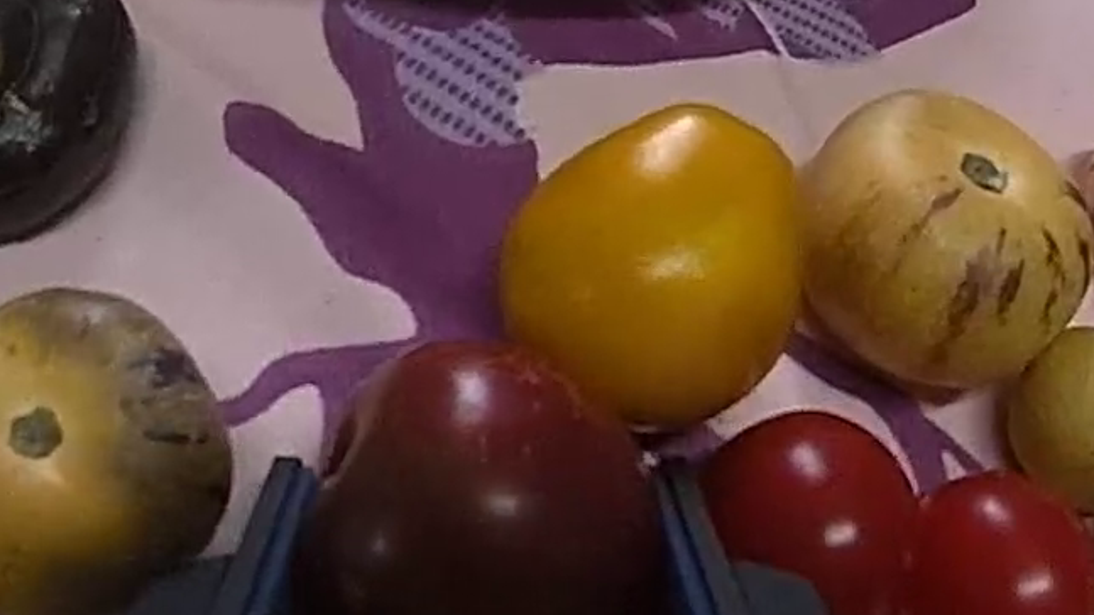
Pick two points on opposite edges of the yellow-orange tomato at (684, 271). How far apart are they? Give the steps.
Real size: about 3.6 cm
Edges: (553, 169), (783, 348)
Size in pixels = sqrt((783 - 553)^2 + (348 - 169)^2) = 291 px
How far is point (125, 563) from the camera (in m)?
0.10
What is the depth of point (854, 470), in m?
0.11
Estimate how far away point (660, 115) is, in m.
0.13
